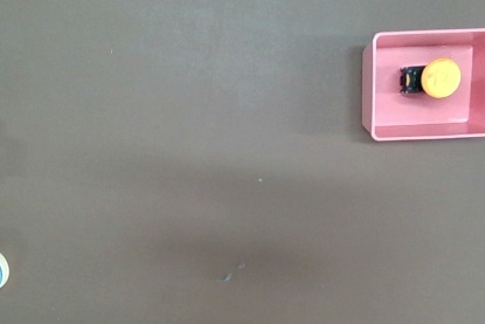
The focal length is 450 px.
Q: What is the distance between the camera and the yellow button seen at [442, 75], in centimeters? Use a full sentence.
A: Along the camera's viewing axis, the yellow button seen at [442, 75] is 45.0 cm out.
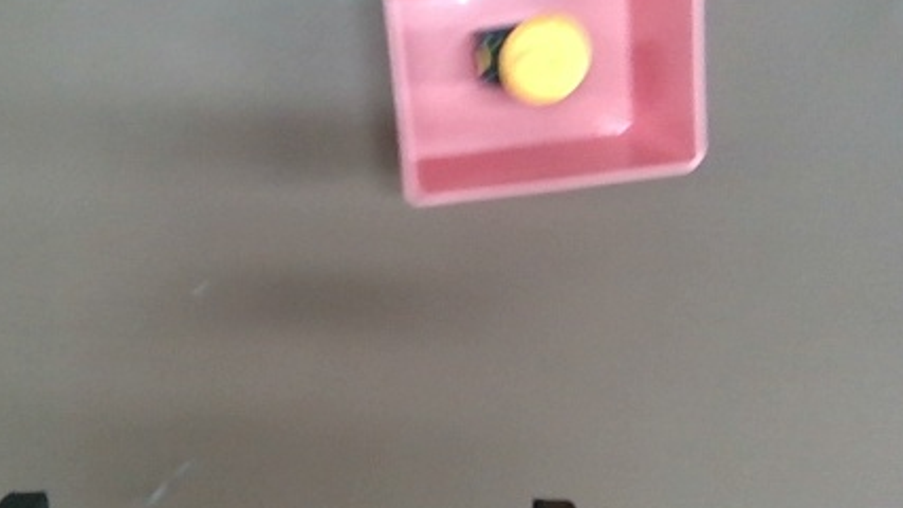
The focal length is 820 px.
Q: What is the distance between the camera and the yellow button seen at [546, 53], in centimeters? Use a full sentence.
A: Along the camera's viewing axis, the yellow button seen at [546, 53] is 36.5 cm out.
